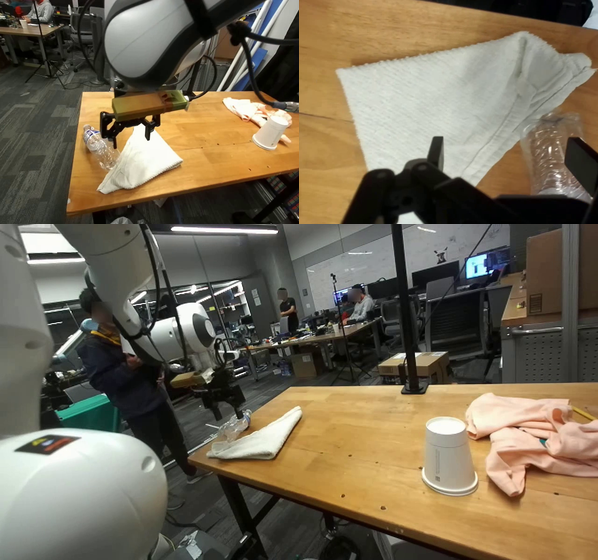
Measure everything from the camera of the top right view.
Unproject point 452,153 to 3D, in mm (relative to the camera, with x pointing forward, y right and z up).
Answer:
(264, 5, -48)

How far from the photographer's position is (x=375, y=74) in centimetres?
23.7

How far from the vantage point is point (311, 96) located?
0.277 meters

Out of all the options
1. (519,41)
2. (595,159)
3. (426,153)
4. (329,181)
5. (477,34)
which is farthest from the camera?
(329,181)

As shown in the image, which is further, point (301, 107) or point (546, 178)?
point (301, 107)

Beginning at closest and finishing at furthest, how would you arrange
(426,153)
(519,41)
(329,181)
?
(519,41), (426,153), (329,181)

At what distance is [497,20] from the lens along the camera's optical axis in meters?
0.236

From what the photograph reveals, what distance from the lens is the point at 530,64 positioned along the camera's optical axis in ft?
0.743

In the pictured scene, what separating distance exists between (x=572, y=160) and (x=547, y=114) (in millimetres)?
111

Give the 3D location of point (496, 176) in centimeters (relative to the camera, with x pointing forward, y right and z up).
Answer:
(28.5, 6.1, -8.2)

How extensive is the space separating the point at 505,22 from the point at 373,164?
218mm

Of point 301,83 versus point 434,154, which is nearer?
point 434,154

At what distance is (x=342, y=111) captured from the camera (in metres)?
0.279

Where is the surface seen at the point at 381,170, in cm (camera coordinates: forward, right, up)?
(11.1, -3.2, -2.8)

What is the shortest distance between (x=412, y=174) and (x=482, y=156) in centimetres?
16.5

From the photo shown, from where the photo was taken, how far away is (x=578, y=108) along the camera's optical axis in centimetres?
25.2

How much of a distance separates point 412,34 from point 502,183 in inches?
8.24

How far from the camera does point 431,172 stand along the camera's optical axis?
0.112 m

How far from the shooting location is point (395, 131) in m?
0.260

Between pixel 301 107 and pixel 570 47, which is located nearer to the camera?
pixel 570 47

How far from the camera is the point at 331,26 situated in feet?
0.829

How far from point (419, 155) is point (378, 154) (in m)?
0.047

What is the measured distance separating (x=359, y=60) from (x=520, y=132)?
7.77 inches
